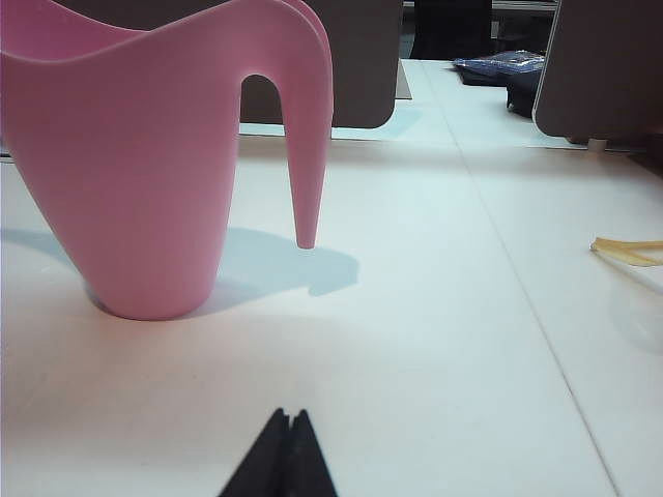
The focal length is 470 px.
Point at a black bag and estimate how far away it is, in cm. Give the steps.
Position in the image: (521, 85)
Edges: (515, 112), (525, 72)
Apparent size = sqrt((525 - 515)**2 + (112 - 72)**2) = 41 px
Actual size ~ 7.7 cm
Depth = focal length * actual size / apparent size = 470 * 7.7 / 41 = 88.3 cm
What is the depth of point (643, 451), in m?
0.265
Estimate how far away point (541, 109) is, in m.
0.669
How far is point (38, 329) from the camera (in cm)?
33.7
